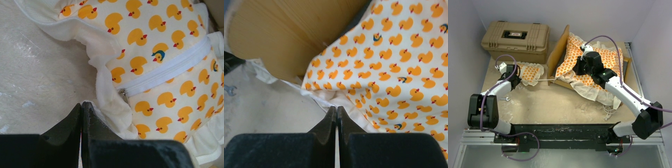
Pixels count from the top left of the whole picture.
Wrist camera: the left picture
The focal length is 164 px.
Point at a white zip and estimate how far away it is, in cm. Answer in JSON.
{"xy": [167, 71], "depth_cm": 14.2}
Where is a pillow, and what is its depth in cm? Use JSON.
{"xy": [157, 61], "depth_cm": 14.1}
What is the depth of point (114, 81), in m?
0.15
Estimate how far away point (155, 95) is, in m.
0.15
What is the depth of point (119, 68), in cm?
14.6
